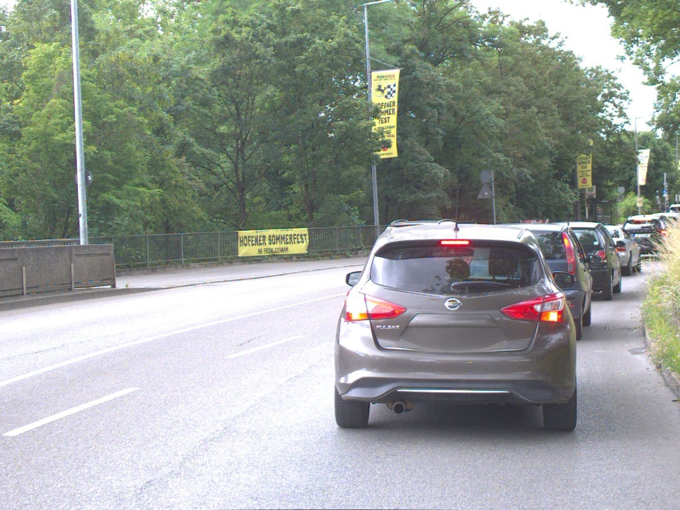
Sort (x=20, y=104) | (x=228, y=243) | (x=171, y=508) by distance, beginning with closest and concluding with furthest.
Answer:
1. (x=171, y=508)
2. (x=20, y=104)
3. (x=228, y=243)

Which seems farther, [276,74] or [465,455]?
[276,74]

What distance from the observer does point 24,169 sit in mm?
42261

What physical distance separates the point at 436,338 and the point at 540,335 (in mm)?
726

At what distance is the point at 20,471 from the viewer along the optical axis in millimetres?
9062

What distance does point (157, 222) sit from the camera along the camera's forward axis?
5165 centimetres

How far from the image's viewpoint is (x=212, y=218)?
58.6m

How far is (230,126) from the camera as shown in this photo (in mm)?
55898

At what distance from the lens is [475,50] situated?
3111 inches

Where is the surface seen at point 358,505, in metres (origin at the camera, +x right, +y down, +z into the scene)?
(0.10, 1.37, 8.00)

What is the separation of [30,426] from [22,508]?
315 centimetres

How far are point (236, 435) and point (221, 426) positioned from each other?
473mm

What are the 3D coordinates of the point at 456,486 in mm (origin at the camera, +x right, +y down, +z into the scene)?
(697, 1376, 8725)

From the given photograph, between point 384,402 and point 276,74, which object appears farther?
point 276,74

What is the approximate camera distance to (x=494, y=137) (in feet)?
235

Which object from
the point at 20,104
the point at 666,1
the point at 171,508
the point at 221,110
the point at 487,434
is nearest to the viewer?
the point at 171,508

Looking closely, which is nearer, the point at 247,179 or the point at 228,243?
the point at 228,243

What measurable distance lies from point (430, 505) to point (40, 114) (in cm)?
3785

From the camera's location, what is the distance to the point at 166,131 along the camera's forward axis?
53.9 metres

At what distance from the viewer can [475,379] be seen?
10026mm

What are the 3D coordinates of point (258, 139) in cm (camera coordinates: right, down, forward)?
(-318, -450, 5683)

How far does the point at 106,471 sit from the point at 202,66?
151 ft

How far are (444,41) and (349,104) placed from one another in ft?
68.5
